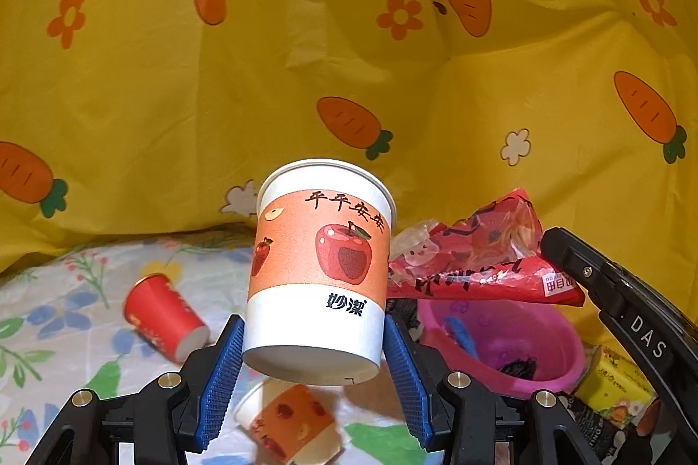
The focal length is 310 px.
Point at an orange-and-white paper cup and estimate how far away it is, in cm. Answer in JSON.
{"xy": [317, 296], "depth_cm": 9.9}
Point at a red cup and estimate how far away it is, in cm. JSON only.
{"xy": [154, 307], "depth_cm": 28.8}
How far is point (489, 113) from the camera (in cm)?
47.1
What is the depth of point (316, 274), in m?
0.10
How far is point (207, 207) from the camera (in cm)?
41.3
